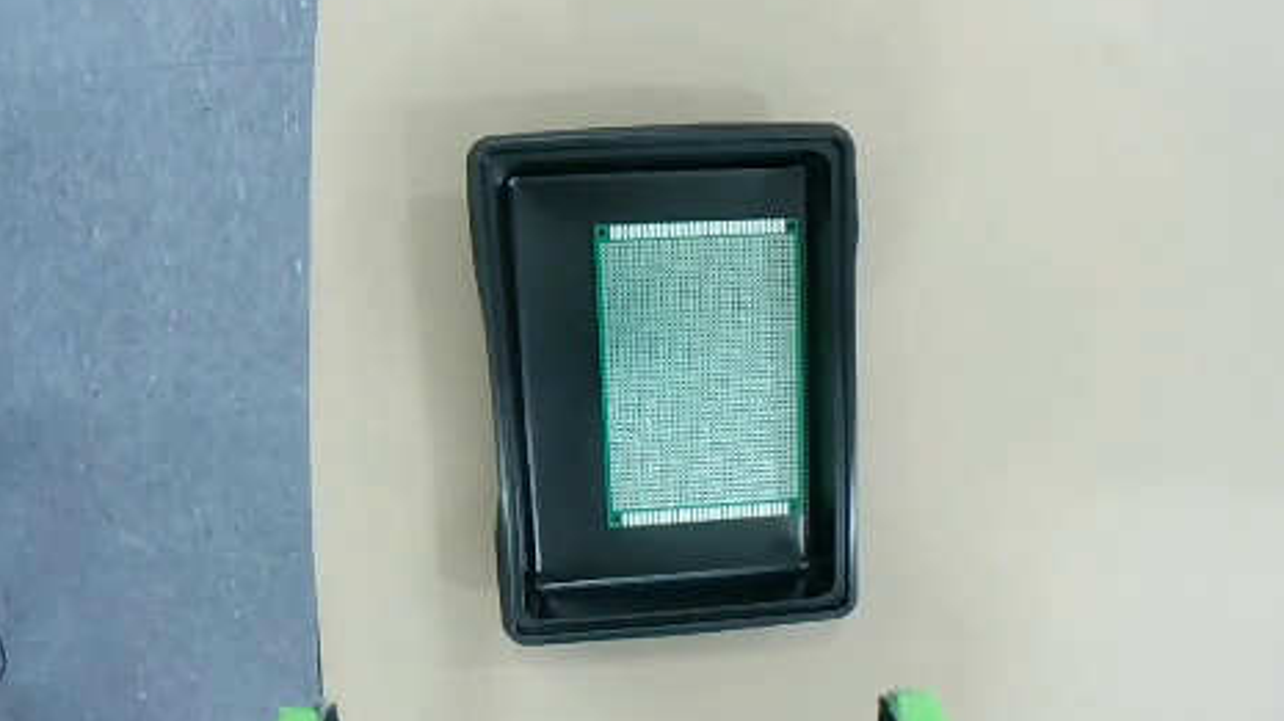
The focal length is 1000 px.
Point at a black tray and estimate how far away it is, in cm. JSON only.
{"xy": [584, 575], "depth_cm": 40.0}
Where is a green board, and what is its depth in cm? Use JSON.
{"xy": [699, 299], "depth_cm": 38.1}
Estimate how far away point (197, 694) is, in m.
1.33
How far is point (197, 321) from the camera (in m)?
1.22
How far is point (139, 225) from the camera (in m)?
1.19
